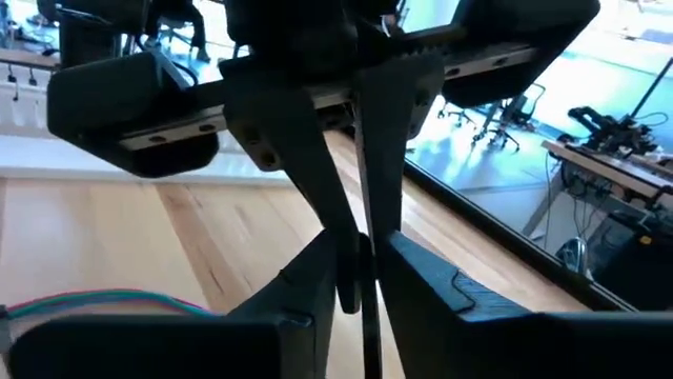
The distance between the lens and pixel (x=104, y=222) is 23.7 centimeters.
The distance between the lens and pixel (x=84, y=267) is 20.0 centimeters.
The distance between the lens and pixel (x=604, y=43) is 306.7 centimeters.
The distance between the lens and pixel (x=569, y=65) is 328.4 centimeters.
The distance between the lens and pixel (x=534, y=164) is 344.5 centimeters.
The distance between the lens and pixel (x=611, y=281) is 190.5 centimeters.
